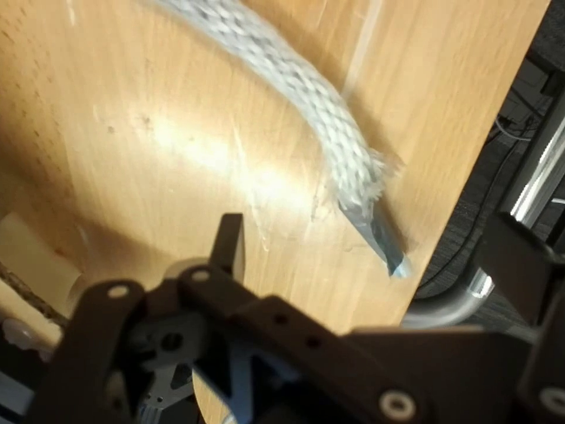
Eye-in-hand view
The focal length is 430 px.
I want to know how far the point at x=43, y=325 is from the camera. Looks like 8.6 inches.
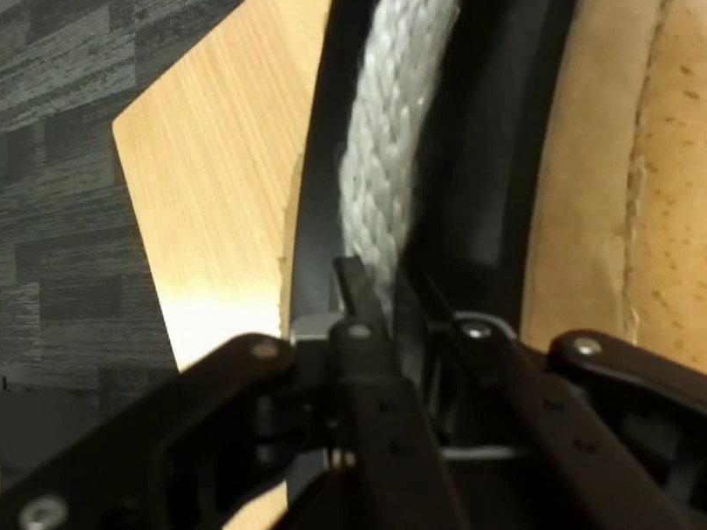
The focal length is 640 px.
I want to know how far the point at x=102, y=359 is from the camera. Looks like 67.2 inches.
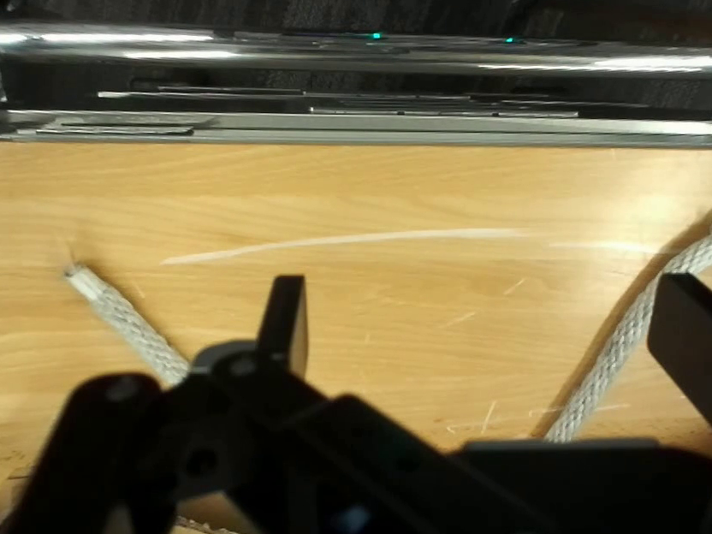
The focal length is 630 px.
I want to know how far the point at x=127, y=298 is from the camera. Looks like 16.0 inches.
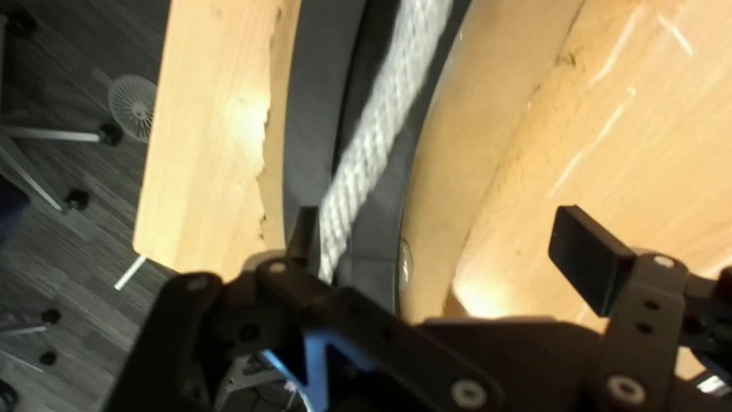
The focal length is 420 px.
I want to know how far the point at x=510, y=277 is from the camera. Looks like 12.3 inches.
